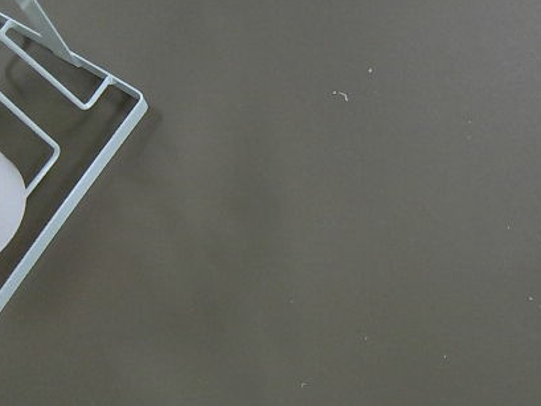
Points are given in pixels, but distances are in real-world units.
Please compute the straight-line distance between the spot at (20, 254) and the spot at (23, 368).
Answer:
About 2.6 in.
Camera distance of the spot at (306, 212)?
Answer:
Somewhere near 15.2 in.
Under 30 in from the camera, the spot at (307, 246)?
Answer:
yes
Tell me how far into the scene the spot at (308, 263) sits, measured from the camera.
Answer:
The spot at (308, 263) sits about 14.9 in away.
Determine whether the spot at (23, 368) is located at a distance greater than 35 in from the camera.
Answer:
no
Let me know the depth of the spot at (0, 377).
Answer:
The spot at (0, 377) sits about 14.3 in away.
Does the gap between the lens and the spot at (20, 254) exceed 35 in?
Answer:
no
